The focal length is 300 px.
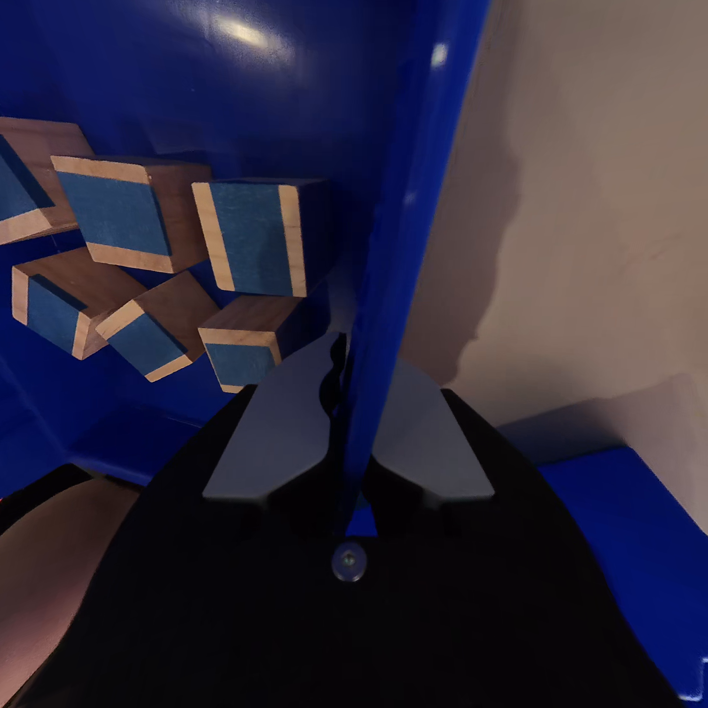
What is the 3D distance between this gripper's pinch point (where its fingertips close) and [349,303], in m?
0.021

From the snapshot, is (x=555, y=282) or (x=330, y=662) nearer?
(x=330, y=662)

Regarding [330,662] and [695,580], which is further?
[695,580]

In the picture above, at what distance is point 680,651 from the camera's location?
4.04 inches

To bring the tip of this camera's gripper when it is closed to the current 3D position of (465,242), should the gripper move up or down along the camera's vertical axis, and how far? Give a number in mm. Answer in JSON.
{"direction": "up", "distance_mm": 43}

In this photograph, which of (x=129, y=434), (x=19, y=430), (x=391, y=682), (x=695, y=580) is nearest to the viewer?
(x=391, y=682)

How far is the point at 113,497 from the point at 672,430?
439mm

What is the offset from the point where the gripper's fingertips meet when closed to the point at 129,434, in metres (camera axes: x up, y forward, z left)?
(-0.067, 0.077, 0.167)

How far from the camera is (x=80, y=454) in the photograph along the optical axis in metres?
0.212

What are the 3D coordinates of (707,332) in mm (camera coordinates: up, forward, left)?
(9, 130, -155)

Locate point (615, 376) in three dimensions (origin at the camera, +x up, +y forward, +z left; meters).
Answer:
(-0.011, 0.150, -0.132)

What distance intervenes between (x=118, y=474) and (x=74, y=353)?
106 mm

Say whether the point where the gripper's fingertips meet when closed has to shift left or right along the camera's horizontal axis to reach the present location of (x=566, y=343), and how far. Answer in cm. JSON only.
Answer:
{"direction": "right", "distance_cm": 10.6}

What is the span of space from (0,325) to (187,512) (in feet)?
0.632

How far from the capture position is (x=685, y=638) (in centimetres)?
10.4

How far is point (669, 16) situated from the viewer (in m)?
0.087

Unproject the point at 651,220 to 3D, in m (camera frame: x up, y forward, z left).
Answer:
(0.051, 0.113, -0.114)

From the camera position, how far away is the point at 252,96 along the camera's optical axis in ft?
0.378

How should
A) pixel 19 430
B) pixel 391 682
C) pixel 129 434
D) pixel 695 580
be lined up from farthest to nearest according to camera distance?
pixel 129 434, pixel 19 430, pixel 695 580, pixel 391 682

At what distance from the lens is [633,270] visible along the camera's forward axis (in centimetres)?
12.4

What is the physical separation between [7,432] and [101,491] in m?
0.152

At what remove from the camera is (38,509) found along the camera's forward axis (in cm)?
26.4

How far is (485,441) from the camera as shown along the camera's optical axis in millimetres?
77

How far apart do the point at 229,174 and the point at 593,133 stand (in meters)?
0.141

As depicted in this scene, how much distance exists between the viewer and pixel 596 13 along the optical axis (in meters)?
0.090

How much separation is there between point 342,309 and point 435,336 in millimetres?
52

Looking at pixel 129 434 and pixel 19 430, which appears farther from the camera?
pixel 129 434
